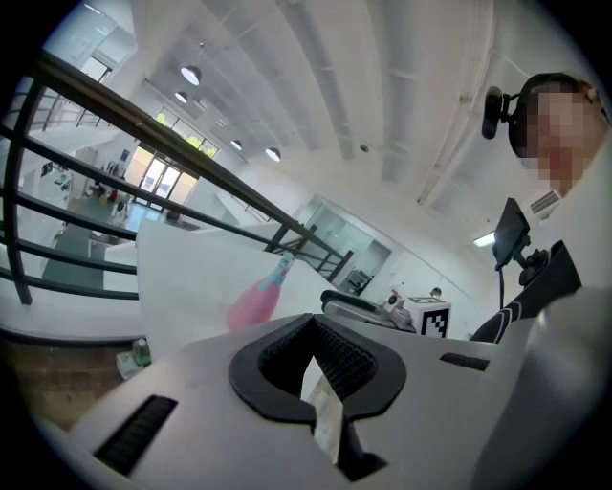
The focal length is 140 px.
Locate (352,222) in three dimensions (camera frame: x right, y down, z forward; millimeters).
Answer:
(1936, -964, 6290)

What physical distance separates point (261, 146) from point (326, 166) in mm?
4311

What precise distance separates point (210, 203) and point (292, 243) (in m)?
5.632

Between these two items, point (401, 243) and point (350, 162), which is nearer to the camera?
point (401, 243)

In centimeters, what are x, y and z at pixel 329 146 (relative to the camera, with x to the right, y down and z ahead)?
(78.7, -379.8, 499.3)

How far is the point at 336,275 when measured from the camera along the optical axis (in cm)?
463.5

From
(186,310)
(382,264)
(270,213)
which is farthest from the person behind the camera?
(382,264)

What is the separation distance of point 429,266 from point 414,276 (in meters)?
0.567

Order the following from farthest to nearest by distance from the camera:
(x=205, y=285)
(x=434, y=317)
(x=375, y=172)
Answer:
(x=375, y=172) → (x=205, y=285) → (x=434, y=317)

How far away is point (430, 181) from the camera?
110.19 inches

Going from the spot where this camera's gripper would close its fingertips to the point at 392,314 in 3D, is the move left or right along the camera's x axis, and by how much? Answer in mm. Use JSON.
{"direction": "right", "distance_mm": 126}

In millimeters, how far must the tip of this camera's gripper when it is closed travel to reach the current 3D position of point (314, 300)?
772

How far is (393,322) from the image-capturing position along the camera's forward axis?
0.614 ft

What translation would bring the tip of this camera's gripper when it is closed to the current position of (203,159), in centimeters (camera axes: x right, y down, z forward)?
(-46.0, -41.5, 37.1)

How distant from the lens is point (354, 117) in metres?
3.042

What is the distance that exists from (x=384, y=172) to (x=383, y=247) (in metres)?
3.229

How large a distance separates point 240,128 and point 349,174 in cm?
600.6

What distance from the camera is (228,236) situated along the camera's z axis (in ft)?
7.387

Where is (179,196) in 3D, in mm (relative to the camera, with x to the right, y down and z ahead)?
(-6610, -2409, 5680)

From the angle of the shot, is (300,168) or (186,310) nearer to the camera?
(186,310)

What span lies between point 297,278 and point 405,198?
4831 millimetres

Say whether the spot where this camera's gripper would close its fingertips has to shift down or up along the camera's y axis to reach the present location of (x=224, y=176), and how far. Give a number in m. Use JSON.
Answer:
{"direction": "up", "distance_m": 0.375}

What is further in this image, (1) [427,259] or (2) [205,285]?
(1) [427,259]

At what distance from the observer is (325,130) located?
420.7 centimetres

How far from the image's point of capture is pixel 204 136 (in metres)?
5.151

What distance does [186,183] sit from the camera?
573.8cm

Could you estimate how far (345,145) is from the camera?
4.357 metres
